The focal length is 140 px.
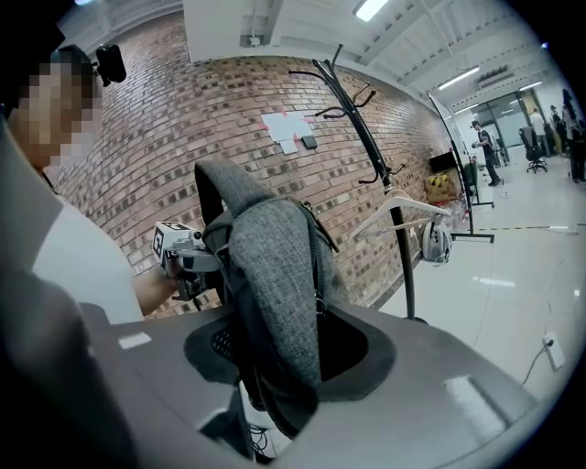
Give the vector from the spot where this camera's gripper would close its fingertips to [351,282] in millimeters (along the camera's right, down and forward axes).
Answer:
(427, 310, 824)

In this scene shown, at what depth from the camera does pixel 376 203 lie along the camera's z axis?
1.005m

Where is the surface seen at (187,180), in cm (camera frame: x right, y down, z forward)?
(-55.7, -27.2, 59.8)

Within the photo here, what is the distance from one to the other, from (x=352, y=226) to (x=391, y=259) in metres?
0.570

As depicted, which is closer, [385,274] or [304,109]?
[304,109]

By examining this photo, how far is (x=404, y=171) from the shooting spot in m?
1.170

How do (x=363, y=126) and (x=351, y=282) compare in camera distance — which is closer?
(x=363, y=126)

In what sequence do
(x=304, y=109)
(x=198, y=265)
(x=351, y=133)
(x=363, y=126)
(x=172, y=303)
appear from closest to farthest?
1. (x=198, y=265)
2. (x=363, y=126)
3. (x=172, y=303)
4. (x=304, y=109)
5. (x=351, y=133)

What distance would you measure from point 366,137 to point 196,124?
3.030ft

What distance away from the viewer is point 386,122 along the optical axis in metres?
1.123

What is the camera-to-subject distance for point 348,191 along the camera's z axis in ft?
2.990

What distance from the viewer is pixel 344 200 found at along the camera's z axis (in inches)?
35.45

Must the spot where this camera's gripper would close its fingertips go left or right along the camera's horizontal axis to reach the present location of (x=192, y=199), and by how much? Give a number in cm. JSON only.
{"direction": "left", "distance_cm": 51.1}

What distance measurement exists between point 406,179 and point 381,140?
1.599ft

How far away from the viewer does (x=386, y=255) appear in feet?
3.454

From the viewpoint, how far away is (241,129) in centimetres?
67.7

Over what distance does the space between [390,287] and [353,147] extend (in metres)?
1.255

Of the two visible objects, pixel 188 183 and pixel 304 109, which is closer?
pixel 188 183

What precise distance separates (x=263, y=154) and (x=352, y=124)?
1.625 ft

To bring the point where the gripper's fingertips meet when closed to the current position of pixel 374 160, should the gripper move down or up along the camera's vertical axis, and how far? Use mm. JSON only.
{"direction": "up", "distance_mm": 364}

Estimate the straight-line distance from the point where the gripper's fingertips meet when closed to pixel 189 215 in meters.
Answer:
0.737

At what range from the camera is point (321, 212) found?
33.25 inches

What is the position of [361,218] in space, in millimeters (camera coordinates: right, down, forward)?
(496, -103, 948)

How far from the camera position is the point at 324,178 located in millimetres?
851

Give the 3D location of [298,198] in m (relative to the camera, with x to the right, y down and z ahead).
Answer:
(0.033, -0.201, 0.795)

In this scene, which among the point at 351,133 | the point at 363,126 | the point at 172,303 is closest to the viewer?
the point at 363,126

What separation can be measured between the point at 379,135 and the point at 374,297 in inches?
59.60
